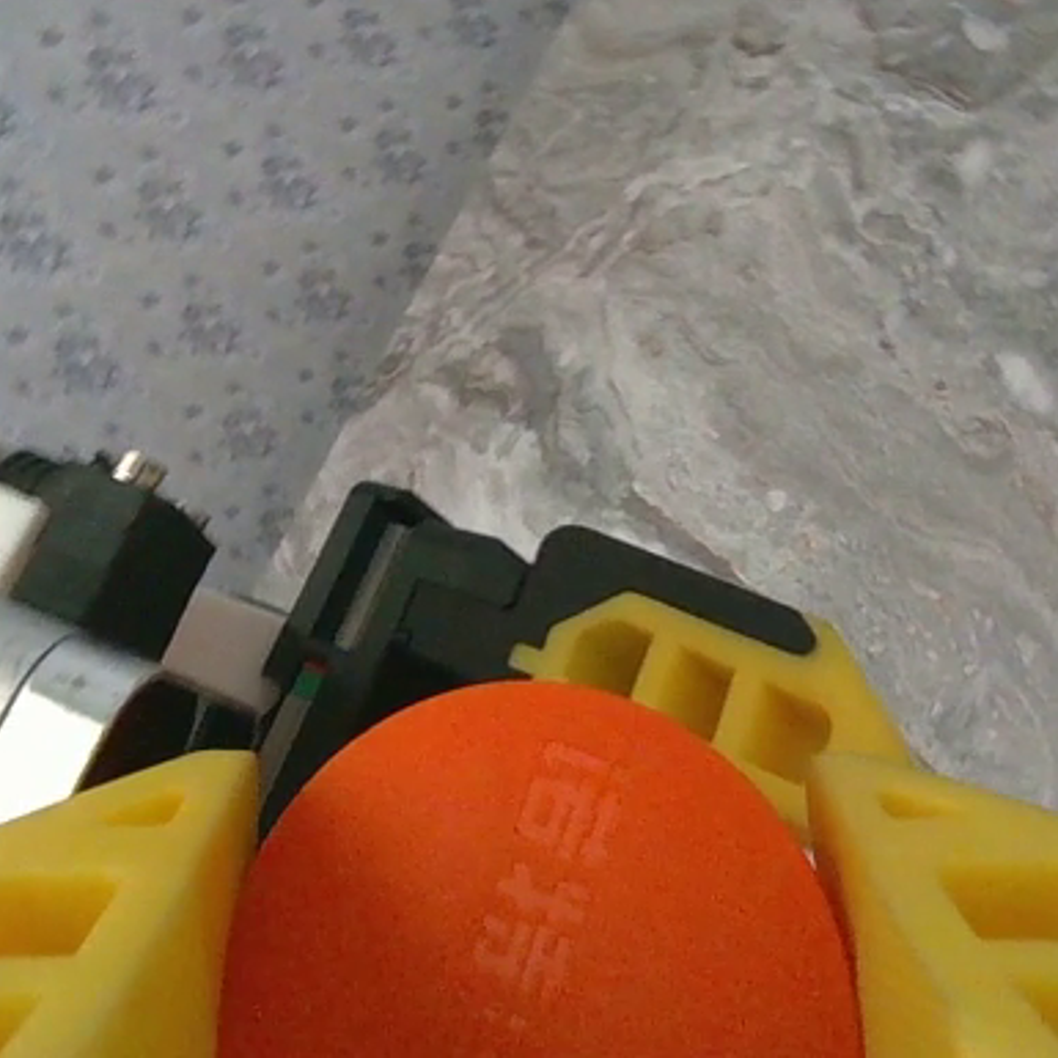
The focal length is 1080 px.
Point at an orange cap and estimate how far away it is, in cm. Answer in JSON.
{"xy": [523, 872], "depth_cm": 7.9}
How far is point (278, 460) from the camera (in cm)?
80.9
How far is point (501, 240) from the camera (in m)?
0.71
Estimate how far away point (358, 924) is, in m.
0.08
